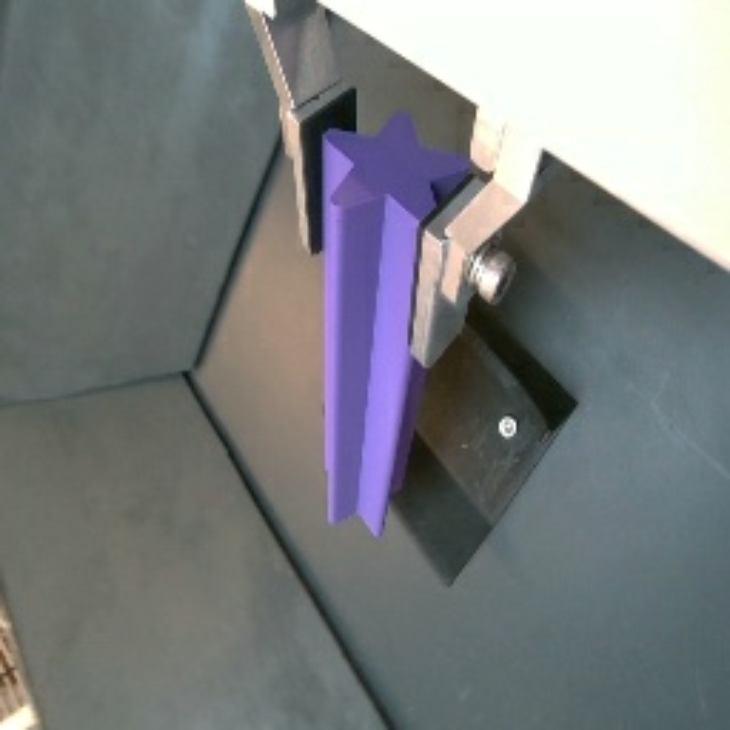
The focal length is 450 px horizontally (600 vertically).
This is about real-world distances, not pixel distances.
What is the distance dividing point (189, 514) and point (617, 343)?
1.144 ft

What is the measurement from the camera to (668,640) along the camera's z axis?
9.22 inches

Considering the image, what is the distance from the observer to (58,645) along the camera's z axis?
0.359 m

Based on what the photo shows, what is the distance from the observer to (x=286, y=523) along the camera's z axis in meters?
0.389

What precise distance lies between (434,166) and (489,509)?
0.197 m

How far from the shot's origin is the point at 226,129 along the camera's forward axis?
0.359 meters

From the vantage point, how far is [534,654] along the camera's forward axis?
0.274 metres

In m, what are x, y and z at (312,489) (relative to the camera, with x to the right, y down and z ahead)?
(-0.037, 0.078, 0.371)

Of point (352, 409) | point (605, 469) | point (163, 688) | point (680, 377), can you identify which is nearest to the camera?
point (352, 409)

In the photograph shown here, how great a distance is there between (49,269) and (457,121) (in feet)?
1.199

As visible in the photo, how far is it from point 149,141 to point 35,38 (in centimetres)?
9.0

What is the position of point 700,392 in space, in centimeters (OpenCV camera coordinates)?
(17.3, 1.0, 22.2)

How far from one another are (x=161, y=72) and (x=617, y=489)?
0.382 metres

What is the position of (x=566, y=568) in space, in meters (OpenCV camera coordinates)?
(0.124, 0.091, 0.261)

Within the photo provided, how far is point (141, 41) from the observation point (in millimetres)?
333

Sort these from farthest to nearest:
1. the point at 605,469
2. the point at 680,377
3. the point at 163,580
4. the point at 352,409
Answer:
the point at 163,580
the point at 605,469
the point at 680,377
the point at 352,409

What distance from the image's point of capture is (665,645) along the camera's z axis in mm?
235

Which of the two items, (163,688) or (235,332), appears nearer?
(163,688)

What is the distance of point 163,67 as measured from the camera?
0.340 metres

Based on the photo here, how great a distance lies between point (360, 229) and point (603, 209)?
181mm

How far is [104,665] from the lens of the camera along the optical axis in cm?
35.2

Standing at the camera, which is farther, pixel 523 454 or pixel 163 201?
pixel 163 201

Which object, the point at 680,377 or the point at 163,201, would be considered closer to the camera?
the point at 680,377
